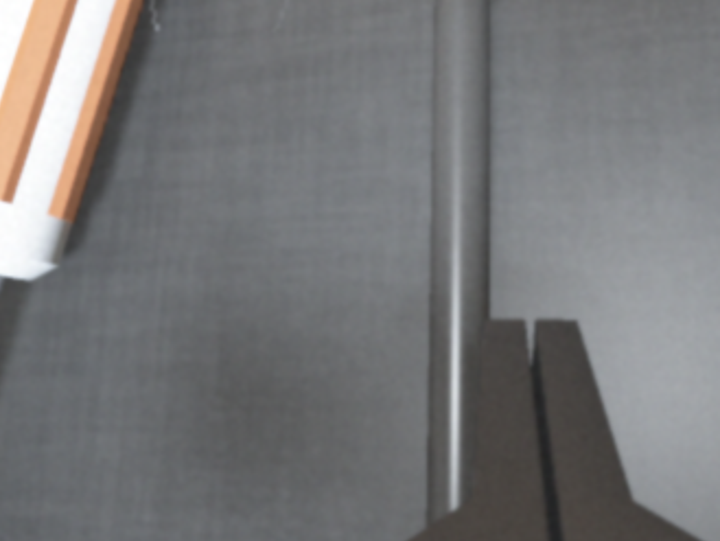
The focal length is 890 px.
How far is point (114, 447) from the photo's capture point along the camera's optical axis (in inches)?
5.67

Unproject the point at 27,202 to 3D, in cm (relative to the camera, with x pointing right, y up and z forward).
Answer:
(-4.8, 1.0, 13.6)

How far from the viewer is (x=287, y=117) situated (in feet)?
0.465

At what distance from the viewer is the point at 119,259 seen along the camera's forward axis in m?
0.149

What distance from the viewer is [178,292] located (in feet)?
0.473

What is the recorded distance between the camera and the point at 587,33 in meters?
0.126

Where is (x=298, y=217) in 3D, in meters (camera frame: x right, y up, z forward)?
(-0.009, 0.008, 0.138)

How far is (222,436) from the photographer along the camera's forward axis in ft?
0.452

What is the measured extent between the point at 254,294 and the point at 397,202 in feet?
0.086

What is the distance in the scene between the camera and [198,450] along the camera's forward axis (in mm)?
139

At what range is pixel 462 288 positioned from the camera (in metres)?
0.119
